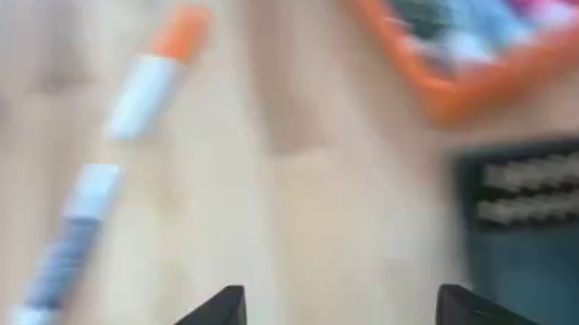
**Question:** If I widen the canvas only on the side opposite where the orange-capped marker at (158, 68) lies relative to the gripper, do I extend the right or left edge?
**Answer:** right

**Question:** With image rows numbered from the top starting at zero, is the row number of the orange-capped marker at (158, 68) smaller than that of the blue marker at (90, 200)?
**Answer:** yes

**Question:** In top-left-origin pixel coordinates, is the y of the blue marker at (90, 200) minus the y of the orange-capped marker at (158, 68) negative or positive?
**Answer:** positive

